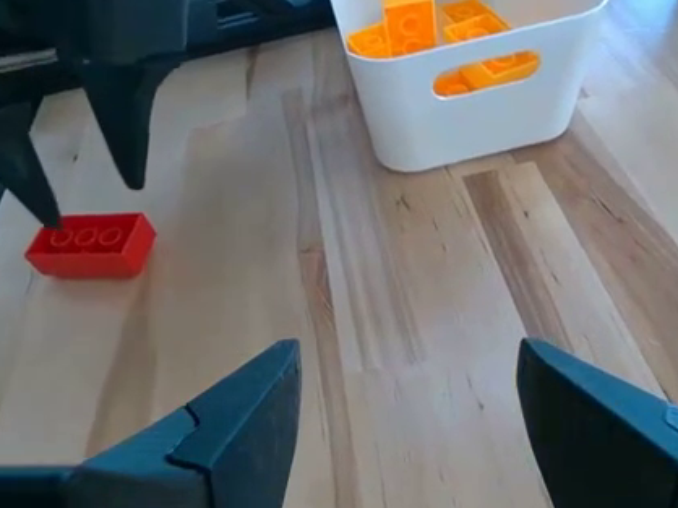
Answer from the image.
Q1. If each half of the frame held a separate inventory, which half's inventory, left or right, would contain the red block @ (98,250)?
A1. Left

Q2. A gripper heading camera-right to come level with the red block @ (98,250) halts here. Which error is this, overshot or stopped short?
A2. Overshot

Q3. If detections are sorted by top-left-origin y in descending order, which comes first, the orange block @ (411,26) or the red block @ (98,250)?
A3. The red block

